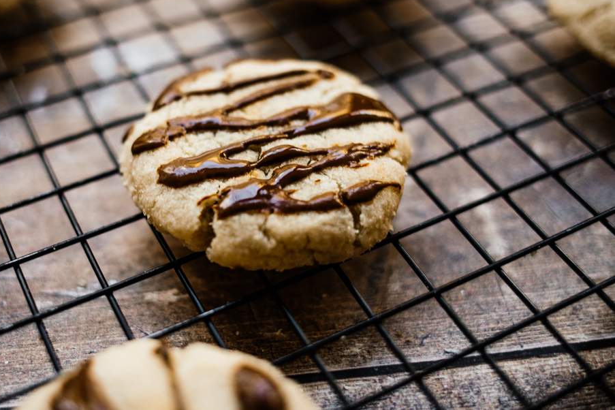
* **additional distance point column 37, row 28 beyond point column 66, row 321:** 67 mm
* **more distant: point column 432, row 50 or point column 312, row 204:** Point column 432, row 50
* **the chocolate drizzled cookie at column 269, row 164 camera distance:** 201 mm
* **range the chocolate drizzled cookie at column 269, row 164 to point column 37, row 28:** 107 mm
